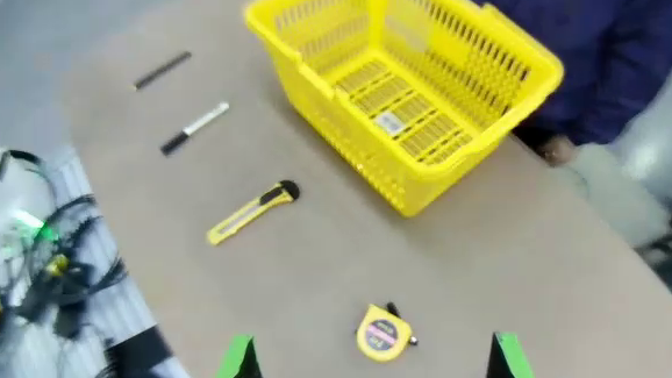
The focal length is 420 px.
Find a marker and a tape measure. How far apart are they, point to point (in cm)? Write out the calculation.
Marker: pixel (207, 119), depth ~ 64.8 cm
Tape measure: pixel (385, 334), depth ~ 49.1 cm
Gap across the image ~ 41.1 cm
Depth gap = 64.8 - 49.1 = 15.7 cm
Straight-line distance = sqrt(gap across the image**2 + depth gap**2) = sqrt(41.1**2 + 15.7**2) = 44.0 cm
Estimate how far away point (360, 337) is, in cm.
49.0
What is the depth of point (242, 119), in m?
0.65
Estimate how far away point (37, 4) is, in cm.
222.2
